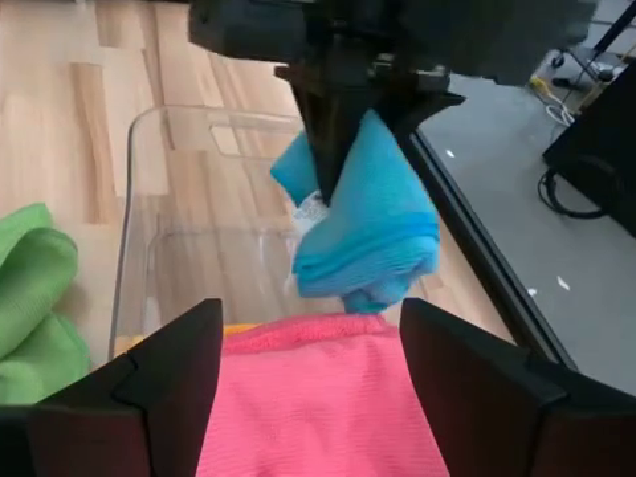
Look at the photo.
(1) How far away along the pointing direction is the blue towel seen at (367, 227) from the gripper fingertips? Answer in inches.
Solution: 3.2 in.
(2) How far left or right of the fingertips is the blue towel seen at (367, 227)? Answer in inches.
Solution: 1.1 in to the right to line up with the blue towel seen at (367, 227).
